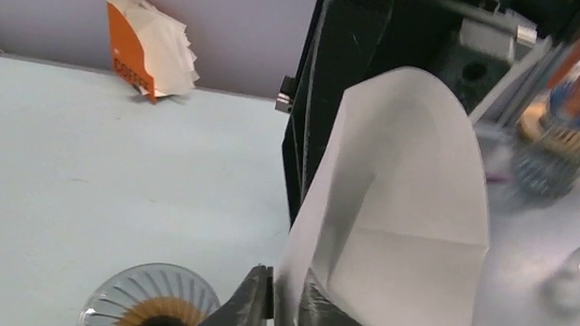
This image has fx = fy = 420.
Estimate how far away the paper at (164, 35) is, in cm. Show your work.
Real span ≈ 8.0 cm
Endpoints: (142, 47), (184, 25)
Span in the image = √((184 − 142)² + (47 − 25)²) = 47 px
Distance = focal length × real span ÷ span in the image = 420 × 8.0 ÷ 47 = 71.5 cm
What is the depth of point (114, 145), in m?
0.688
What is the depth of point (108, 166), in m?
0.662
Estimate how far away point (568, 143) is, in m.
0.700
